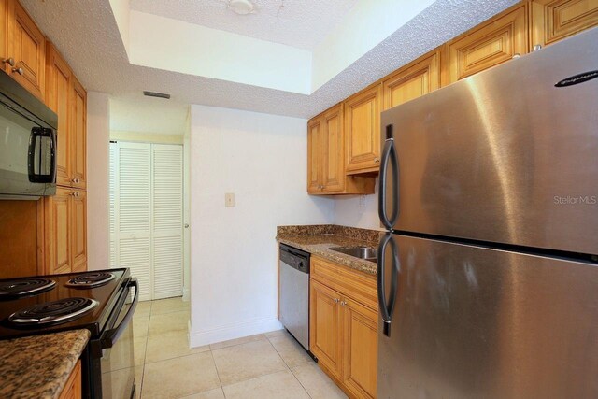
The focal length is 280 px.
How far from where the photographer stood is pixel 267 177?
9.29ft

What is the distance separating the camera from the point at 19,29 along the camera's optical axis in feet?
4.00

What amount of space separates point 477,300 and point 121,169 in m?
3.82

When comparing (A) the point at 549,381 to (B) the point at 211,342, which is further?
(B) the point at 211,342

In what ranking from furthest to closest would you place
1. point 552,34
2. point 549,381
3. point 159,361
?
point 159,361 → point 552,34 → point 549,381

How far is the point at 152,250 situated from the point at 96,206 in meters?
1.42

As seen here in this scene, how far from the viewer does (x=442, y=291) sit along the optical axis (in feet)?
3.32

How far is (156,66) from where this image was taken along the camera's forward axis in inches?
72.5

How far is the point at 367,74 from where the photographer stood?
75.7 inches

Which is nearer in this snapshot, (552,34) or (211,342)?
(552,34)

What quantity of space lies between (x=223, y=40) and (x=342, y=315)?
6.77 feet

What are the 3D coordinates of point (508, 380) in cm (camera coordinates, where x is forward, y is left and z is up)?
(82, -60, -52)

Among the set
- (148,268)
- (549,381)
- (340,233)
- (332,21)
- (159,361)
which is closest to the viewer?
(549,381)

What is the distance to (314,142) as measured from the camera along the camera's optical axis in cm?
287

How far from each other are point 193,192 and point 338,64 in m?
1.61

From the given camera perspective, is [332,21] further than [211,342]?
No

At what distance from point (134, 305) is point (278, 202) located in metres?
1.70

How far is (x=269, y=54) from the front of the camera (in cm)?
217

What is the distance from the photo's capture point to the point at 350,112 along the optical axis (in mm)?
2322

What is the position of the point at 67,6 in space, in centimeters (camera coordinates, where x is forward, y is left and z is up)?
(126, 102, 86)

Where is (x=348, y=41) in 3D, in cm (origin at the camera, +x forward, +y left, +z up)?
(181, -31, 101)

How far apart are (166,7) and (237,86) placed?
0.63m

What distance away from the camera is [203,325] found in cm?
256
